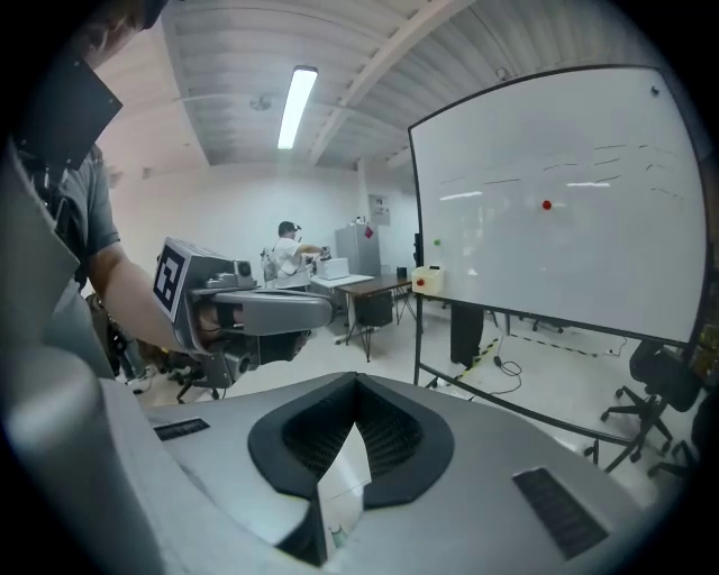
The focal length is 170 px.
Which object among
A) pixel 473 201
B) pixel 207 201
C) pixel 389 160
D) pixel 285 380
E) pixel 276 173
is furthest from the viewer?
pixel 389 160

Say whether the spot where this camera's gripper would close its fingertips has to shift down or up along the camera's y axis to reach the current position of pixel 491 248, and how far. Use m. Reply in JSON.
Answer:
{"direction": "up", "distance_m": 0.203}

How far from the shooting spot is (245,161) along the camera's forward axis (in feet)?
7.510

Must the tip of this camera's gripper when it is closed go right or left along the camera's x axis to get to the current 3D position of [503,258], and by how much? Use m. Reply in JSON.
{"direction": "right", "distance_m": 0.572}

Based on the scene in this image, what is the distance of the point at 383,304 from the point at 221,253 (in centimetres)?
259.9

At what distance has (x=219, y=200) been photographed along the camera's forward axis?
206.1 cm

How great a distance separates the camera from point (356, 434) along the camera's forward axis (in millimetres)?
923

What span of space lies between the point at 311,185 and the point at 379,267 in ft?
6.346

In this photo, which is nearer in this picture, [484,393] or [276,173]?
[484,393]

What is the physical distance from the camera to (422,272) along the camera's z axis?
2.486ft

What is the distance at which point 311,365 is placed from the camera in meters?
1.727

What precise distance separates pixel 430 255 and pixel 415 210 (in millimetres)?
3629

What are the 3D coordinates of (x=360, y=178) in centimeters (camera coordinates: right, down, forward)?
(9.3, -223.0, 312.9)

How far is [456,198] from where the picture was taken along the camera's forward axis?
0.624 m

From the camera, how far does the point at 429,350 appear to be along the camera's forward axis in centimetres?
174.7

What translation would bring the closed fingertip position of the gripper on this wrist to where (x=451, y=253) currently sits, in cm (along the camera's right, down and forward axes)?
(43.9, -20.6, 59.6)

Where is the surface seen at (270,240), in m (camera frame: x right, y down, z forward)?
(-1.376, -0.744, 2.529)

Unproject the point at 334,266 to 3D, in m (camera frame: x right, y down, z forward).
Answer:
(-0.289, -0.275, 2.282)

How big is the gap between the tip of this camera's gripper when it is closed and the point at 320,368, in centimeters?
178.8

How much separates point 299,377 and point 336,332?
98.7cm

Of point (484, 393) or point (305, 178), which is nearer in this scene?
point (484, 393)

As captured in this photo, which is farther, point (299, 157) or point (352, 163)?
point (352, 163)

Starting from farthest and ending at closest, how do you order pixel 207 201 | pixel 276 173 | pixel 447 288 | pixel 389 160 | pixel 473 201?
1. pixel 389 160
2. pixel 276 173
3. pixel 207 201
4. pixel 447 288
5. pixel 473 201

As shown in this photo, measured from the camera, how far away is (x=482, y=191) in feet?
1.733

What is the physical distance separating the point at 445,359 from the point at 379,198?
3.138 meters

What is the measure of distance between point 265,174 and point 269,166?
170mm

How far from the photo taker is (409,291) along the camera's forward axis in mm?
3967
